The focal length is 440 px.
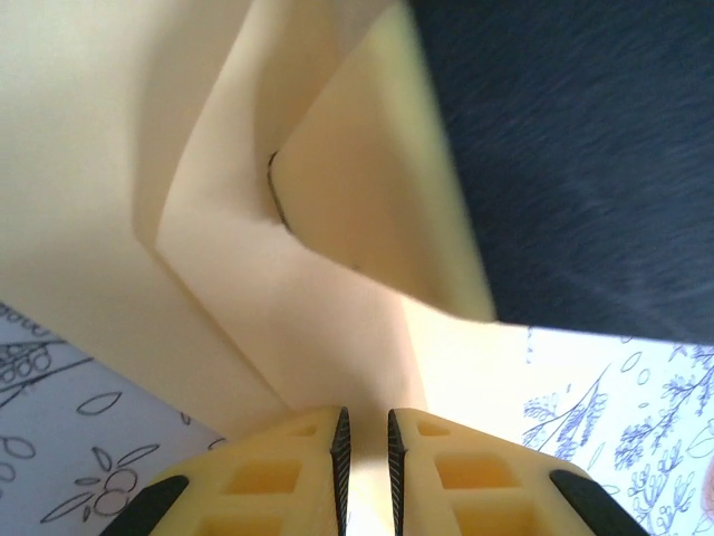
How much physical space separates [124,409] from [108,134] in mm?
47

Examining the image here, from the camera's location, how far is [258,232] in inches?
3.25

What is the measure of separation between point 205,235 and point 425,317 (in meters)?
0.054

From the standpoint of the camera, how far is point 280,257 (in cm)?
8.5

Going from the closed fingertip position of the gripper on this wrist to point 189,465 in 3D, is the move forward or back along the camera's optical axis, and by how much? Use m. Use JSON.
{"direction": "back", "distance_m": 0.027}

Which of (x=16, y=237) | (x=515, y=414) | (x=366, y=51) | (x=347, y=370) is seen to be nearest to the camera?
(x=366, y=51)

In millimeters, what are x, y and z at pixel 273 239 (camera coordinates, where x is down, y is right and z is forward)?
(-6, -17, 84)

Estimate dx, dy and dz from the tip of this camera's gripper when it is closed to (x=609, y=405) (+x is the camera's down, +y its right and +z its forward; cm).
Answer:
(1.2, 8.3, 5.3)

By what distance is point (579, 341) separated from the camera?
0.437 feet

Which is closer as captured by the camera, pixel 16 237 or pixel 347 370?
pixel 16 237

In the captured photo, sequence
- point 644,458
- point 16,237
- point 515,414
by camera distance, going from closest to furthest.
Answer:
point 16,237, point 515,414, point 644,458

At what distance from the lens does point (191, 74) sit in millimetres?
73

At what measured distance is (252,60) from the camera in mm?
78

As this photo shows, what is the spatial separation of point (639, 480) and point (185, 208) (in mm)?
185

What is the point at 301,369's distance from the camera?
9.1 centimetres

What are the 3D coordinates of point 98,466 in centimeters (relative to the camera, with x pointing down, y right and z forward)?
(3.4, -4.6, 7.5)

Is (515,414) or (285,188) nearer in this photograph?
(285,188)

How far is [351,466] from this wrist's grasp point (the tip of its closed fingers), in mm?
13

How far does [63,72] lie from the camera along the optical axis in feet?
0.214

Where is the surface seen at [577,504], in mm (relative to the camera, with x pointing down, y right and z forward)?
(30, 28, 55)

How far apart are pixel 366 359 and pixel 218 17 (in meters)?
0.073

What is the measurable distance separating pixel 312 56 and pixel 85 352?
67 mm

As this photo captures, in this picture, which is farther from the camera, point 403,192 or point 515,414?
point 515,414

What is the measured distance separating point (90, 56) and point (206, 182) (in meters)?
0.025

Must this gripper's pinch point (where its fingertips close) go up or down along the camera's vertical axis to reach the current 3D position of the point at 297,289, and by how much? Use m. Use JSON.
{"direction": "up", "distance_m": 0.030}

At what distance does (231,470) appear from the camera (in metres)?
0.066

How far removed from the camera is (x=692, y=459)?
0.592 feet
